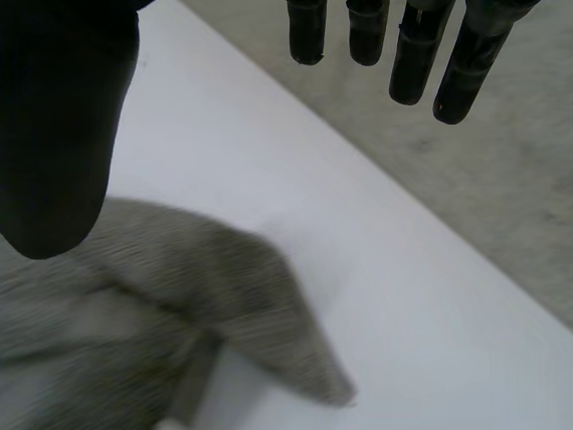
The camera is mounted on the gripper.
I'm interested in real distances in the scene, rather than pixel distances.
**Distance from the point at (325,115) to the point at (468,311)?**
377 millimetres.

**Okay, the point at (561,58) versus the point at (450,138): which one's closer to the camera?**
The point at (561,58).

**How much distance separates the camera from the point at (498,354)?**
465 millimetres.

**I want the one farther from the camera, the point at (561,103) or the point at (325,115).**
The point at (325,115).

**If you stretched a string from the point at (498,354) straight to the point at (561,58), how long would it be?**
371 millimetres.

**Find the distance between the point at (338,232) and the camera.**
470 millimetres.

